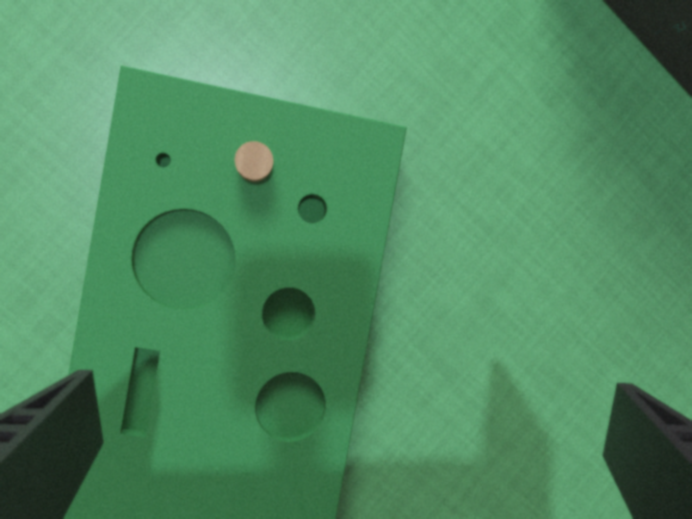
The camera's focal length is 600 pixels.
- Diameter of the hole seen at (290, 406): 0.022 metres
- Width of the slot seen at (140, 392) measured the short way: 0.007 metres
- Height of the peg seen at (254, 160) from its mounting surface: 0.008 metres
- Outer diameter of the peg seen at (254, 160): 0.011 metres
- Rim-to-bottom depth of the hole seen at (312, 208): 0.008 metres
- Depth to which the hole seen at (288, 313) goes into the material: 0.006 metres
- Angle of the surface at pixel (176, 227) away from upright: 90°
